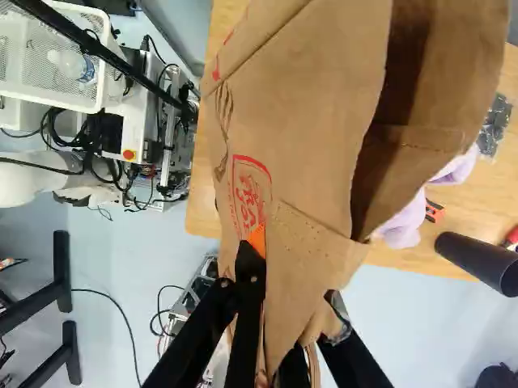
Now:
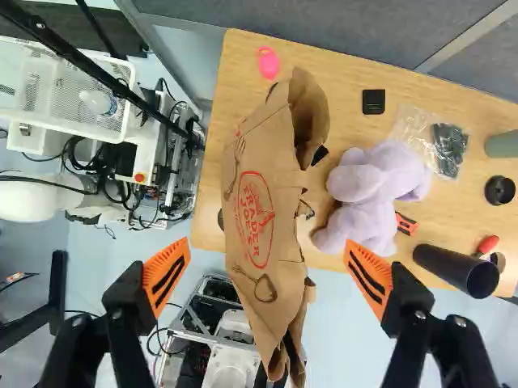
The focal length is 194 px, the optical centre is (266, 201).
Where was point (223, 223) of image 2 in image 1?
[222, 208]
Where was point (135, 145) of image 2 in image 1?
[121, 118]
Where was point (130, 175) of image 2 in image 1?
[118, 151]
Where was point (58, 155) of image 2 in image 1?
[37, 130]
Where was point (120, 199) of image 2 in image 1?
[111, 178]
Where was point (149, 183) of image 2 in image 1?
[140, 161]
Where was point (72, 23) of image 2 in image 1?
out of view
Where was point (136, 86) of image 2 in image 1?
[112, 41]
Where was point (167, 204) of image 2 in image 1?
[162, 184]
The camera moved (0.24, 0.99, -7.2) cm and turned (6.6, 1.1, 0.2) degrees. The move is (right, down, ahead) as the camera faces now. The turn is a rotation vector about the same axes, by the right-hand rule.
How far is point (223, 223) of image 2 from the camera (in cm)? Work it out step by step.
Match in image 1: (222, 208)
Lens distortion: small
Corrected for the turn = (222, 208) rotated by (-6.6, -1.1, -0.2) degrees = (218, 231)
Shift in y = 231 - 223 = 8 px, too small to triangulate
Estimated depth ≈ 52.2 cm
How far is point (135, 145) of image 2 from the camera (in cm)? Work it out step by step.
Match in image 1: (121, 118)
Lens distortion: small
Corrected for the turn = (121, 118) rotated by (-6.6, -1.1, -0.2) degrees = (121, 143)
Shift in x = 121 - 135 = -14 px
Pixels from centre = 121 - 266 = -145 px
Depth = (focal length × move right - pixels from centre × move ahead) / shift = (194 × 0.24 - (-145) × (-7.2)) / (-14) = (46.56 - 1044) / (-14) = -997.44 / (-14) = 71.2 cm
